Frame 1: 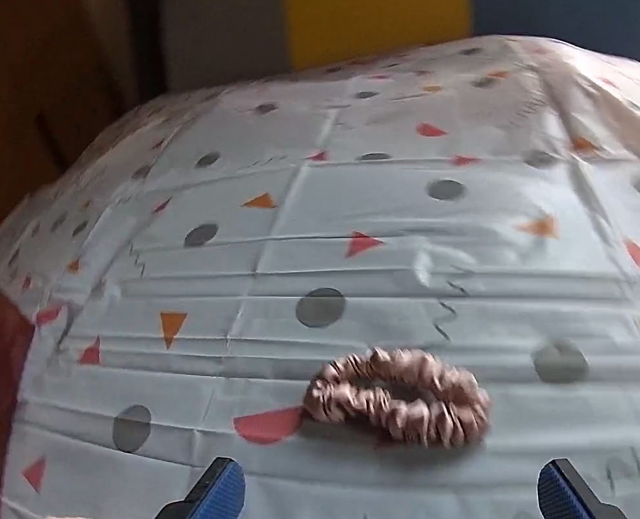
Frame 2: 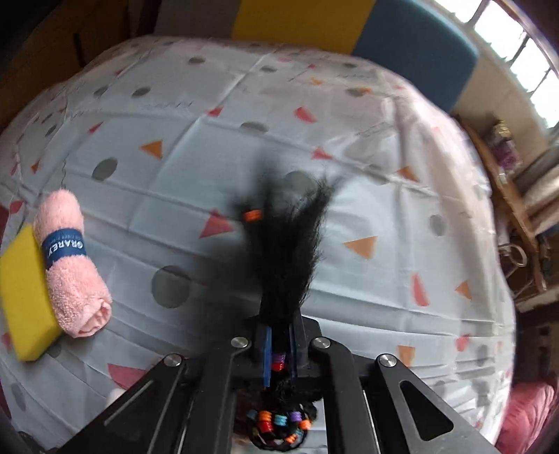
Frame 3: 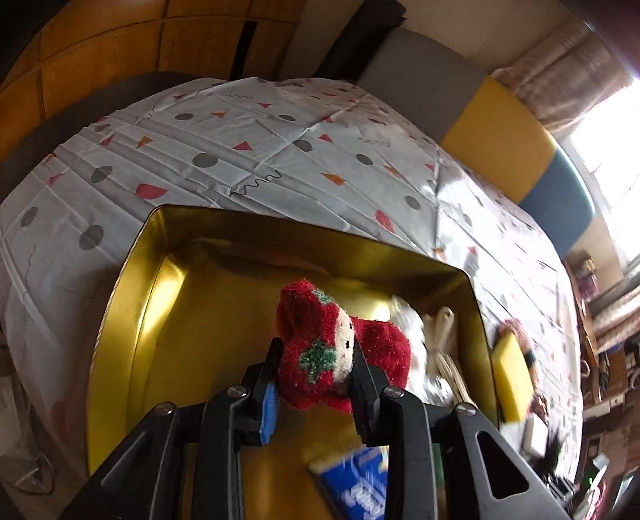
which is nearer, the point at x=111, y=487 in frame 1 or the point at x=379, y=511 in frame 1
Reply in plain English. The point at x=379, y=511 in frame 1 is nearer the lens.
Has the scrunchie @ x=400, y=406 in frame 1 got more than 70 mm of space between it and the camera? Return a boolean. true
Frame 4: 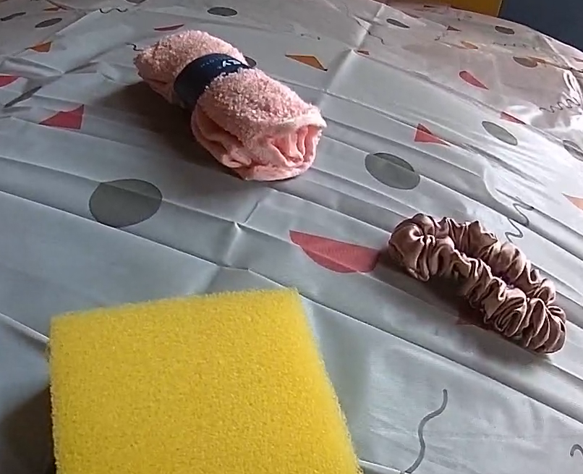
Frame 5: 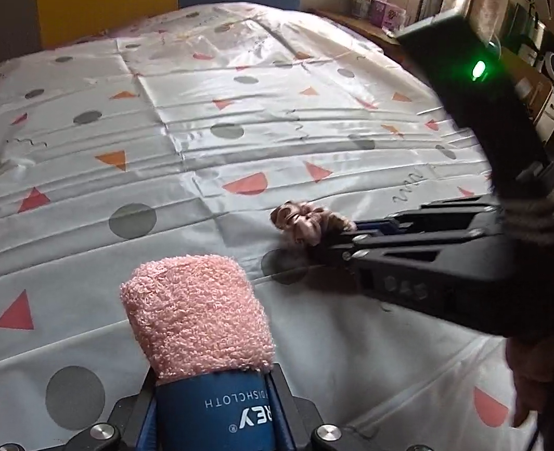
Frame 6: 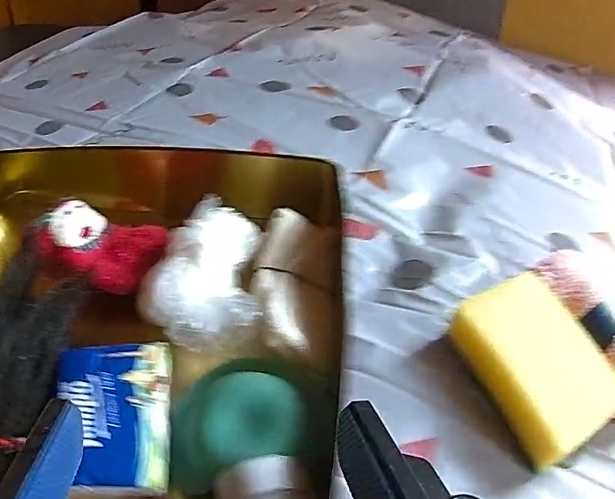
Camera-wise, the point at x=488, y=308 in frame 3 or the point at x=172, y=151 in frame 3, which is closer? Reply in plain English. Closer: the point at x=172, y=151 in frame 3
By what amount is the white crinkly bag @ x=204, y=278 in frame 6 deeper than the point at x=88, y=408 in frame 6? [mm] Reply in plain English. It's 53 mm farther away.
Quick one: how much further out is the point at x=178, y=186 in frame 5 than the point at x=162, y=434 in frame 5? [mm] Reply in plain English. Estimated 145 mm.
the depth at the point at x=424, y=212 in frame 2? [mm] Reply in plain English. Roughly 214 mm.
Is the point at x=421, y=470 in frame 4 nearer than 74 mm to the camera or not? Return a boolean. false
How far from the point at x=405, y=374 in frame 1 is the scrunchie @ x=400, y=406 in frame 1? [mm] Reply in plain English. Approximately 17 mm.
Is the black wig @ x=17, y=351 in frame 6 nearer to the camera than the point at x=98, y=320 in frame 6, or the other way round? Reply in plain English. The nearer one is the black wig @ x=17, y=351 in frame 6.
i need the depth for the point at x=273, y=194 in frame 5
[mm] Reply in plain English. Somewhere near 237 mm.
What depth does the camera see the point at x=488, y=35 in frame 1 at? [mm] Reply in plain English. I'd estimate 658 mm.
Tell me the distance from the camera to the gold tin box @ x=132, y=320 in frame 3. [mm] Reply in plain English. Around 129 mm.
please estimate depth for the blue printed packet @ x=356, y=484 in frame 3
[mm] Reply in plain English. The blue printed packet @ x=356, y=484 in frame 3 sits about 112 mm away.
